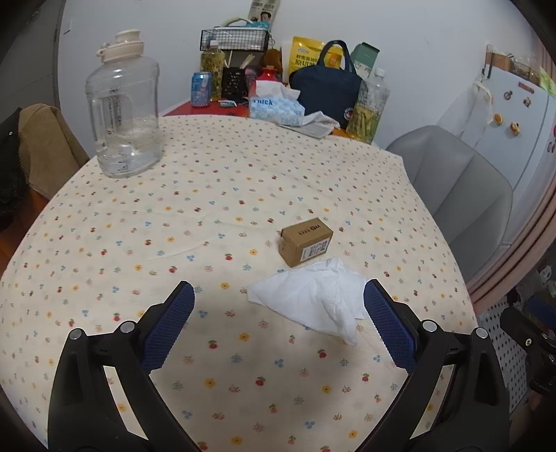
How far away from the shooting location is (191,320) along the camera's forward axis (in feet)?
0.494

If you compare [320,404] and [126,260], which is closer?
[320,404]

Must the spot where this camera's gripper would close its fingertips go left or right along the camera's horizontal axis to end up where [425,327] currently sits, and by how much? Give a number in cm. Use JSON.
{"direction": "right", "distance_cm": 5.7}

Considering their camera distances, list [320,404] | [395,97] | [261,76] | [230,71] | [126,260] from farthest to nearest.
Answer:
[395,97] > [230,71] > [261,76] > [126,260] > [320,404]

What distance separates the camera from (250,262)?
20.4 cm

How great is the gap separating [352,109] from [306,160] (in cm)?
33.5

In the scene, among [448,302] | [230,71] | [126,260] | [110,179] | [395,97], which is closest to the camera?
[126,260]

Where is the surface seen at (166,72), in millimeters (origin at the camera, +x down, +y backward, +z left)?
(-707, -716, 524)

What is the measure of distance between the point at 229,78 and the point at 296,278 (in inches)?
30.03

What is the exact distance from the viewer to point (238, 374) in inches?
5.00

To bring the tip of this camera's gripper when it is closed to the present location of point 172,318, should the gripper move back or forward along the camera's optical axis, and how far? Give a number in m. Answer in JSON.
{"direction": "back", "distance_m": 0.050}

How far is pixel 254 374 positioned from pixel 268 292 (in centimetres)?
7.4

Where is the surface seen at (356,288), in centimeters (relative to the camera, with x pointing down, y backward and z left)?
(6.2, -18.5, -7.4)

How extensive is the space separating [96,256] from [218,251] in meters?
0.141

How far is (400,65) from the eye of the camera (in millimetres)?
669

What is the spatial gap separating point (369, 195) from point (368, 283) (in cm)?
26.8

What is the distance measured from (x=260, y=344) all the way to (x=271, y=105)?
50.7cm

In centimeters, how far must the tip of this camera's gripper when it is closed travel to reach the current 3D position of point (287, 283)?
5.5

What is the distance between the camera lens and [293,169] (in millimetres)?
350

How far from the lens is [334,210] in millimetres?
288

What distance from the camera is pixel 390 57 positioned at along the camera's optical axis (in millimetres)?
653

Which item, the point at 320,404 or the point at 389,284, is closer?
the point at 320,404

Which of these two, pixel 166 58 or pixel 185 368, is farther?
pixel 166 58

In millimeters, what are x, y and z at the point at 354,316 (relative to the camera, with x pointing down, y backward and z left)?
(82, -166, -67)

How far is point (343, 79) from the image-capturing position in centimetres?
50.7

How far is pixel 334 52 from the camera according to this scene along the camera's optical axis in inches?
21.91

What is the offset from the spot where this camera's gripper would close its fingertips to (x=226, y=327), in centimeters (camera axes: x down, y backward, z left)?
(4.9, -2.3, 4.1)
